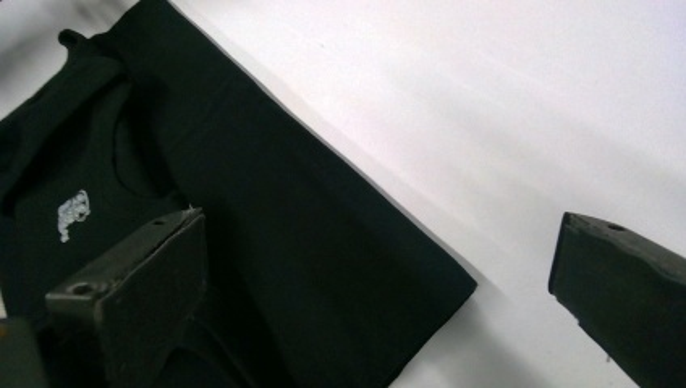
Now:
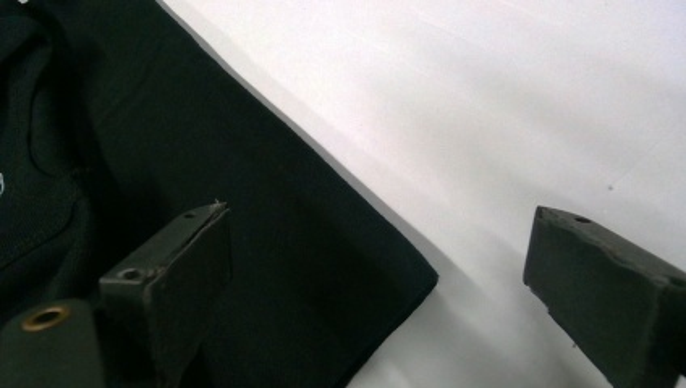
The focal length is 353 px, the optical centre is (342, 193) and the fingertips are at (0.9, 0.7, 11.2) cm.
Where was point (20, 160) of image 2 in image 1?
[107, 181]
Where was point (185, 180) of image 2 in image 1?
[253, 203]
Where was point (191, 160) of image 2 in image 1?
[258, 187]
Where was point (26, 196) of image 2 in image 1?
[120, 211]
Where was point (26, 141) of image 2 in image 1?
[112, 165]
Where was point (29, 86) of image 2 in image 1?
[113, 117]
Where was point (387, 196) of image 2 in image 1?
[428, 221]
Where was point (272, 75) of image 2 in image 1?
[326, 118]
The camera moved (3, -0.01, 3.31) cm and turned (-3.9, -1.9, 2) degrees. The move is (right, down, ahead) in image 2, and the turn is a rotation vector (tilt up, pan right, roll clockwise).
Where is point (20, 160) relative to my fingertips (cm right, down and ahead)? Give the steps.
In image 1: (107, 181)
Lens distortion: small
With the camera's turn undone = (107, 181) rotated by (3.9, 1.9, -2) degrees = (122, 165)
Shift in x = 122 - 20 = 102 px
Pixels from centre = 122 - 342 = -220 px
Depth = (focal length * move right - pixels from centre * move ahead) / shift = (353 * 3 - (-220) * 3.31) / 102 = (1059 - (-728.2)) / 102 = 1787.2 / 102 = 17.5 cm
Right of the camera ≈ -16.1 cm
Down from the camera ≈ -1.7 cm
Offset = (right, down, depth) - fingertips = (-16.1, -1.7, 17.5) - (0.9, 0.7, 11.2) = (-17.0, -2.4, 6.3) cm
Between the fingers? no
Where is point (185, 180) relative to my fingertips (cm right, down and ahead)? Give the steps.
In image 1: (253, 203)
Lens distortion: small
With the camera's turn undone = (253, 203) rotated by (3.9, 1.9, -2) degrees = (265, 182)
Shift in x = 265 - 185 = 80 px
Pixels from centre = 265 - 342 = -77 px
Depth = (focal length * move right - pixels from centre * move ahead) / shift = (353 * 3 - (-77) * 3.31) / 80 = (1059 - (-254.87)) / 80 = 1313.87 / 80 = 16.4 cm
Right of the camera = (x - centre x) * depth / focal length = (185 - 342) * 16.4 / 353 = -7.3 cm
Down from the camera = (y - centre y) * depth / focal length = (180 - 193) * 16.4 / 353 = -0.6 cm
Offset = (right, down, depth) - fingertips = (-7.3, -0.6, 16.4) - (0.9, 0.7, 11.2) = (-8.2, -1.3, 5.2) cm
Between the fingers? no
